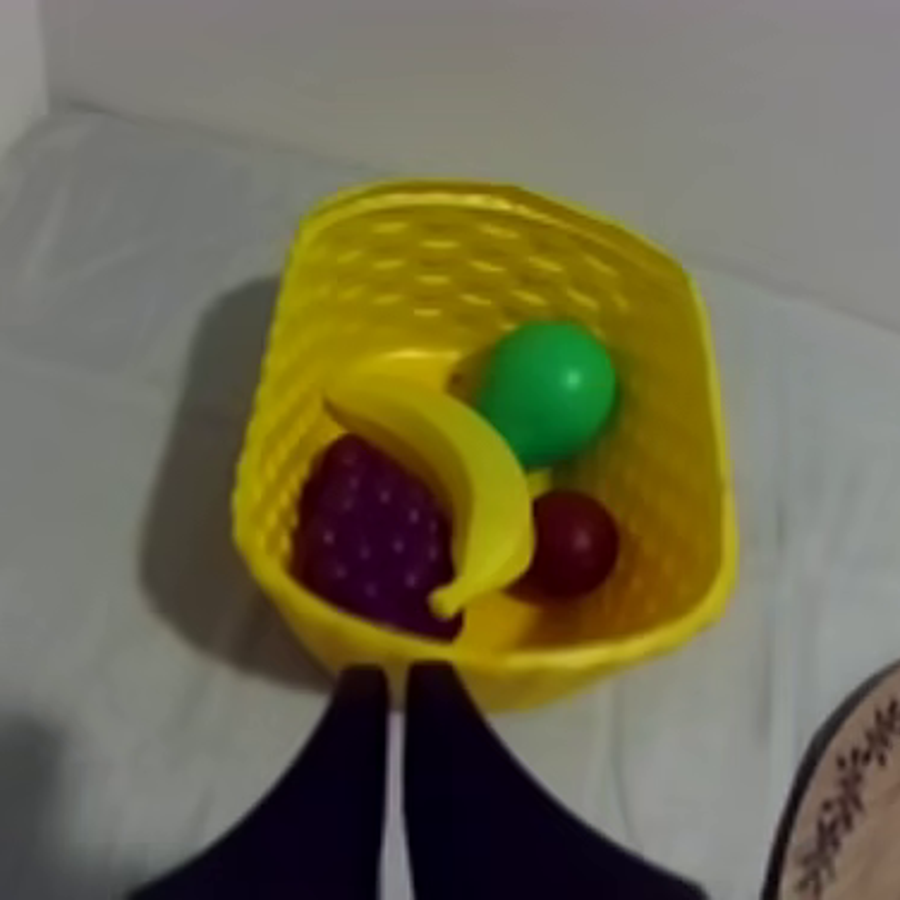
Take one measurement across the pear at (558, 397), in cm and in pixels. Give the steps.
True size ~ 7.2 cm
Endpoints: (504, 335), (596, 442)
Size in pixels = sqrt((596 - 504)**2 + (442 - 335)**2) = 141 px
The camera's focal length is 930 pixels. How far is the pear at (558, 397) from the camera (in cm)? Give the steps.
Depth = focal length * true size / size in pixels = 930 * 7.2 / 141 = 47.5 cm
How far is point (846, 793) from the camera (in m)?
0.40
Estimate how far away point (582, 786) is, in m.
0.40
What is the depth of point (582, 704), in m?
0.43
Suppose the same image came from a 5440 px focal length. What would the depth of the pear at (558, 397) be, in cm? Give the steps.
Depth = focal length * true size / size in pixels = 5440 * 7.2 / 141 = 277.8 cm
